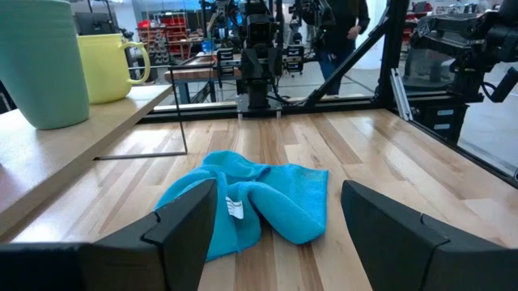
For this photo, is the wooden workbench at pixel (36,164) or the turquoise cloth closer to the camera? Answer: The wooden workbench
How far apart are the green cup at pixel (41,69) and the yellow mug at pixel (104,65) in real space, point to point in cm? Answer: Around 10.7 cm
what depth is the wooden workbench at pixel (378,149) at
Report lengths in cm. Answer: Around 51.9 cm
